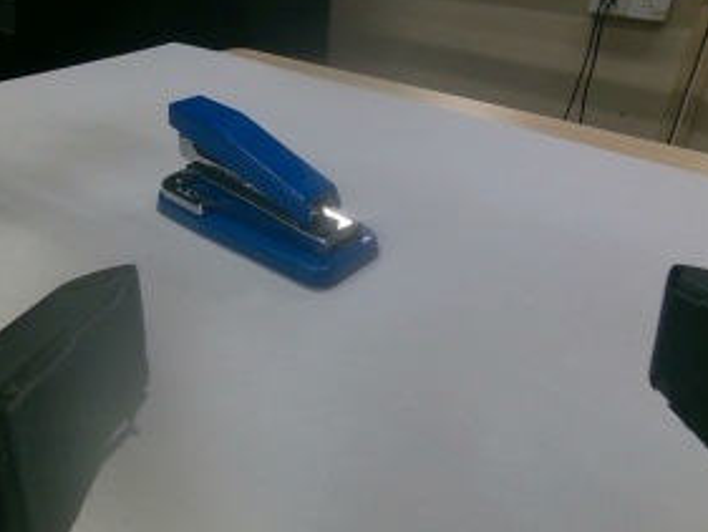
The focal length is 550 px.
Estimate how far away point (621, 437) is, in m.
0.187
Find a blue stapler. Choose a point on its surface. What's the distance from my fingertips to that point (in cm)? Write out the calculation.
Where the fingertips would meet: pixel (390, 281), depth ~ 11.2 cm
Blue stapler: pixel (245, 195), depth ~ 28.5 cm
Ahead = object depth - fingertip depth = 28.5 - 11.2 = 17.3 cm
Right of the fingertips ~ -6.1 cm
Down from the fingertips ~ -3.4 cm
Total distance = sqrt(ahead**2 + right**2 + down**2) = sqrt(17.3**2 + (-6.1)**2 + (-3.4)**2) = 18.7 cm
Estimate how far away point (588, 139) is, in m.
0.473
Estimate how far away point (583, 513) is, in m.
0.164
